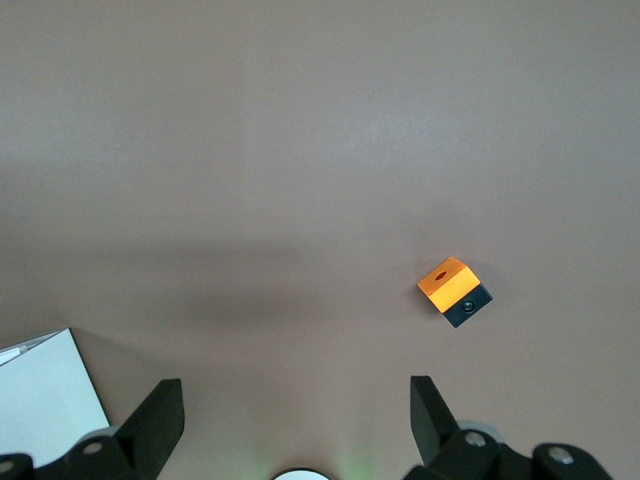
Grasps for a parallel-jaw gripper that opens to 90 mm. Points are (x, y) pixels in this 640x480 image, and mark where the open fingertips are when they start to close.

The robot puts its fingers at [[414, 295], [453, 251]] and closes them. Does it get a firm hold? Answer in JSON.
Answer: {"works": false, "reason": "slips"}

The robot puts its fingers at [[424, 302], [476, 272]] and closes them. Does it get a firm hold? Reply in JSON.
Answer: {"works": true}

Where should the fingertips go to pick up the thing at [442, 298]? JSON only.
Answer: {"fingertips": [[431, 310], [478, 273]]}

